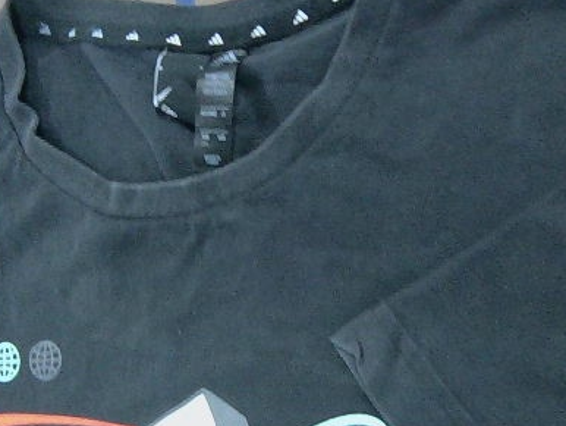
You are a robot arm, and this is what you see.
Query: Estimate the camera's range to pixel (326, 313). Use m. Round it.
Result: Depth: 0.26 m.
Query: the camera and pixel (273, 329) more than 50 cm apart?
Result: no
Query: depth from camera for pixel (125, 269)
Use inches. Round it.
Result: 12 in or so.
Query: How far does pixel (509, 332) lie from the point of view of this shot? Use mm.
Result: 235 mm from the camera.
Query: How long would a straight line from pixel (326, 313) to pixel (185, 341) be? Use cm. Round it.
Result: Approximately 6 cm.
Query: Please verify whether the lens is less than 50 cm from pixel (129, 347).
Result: yes
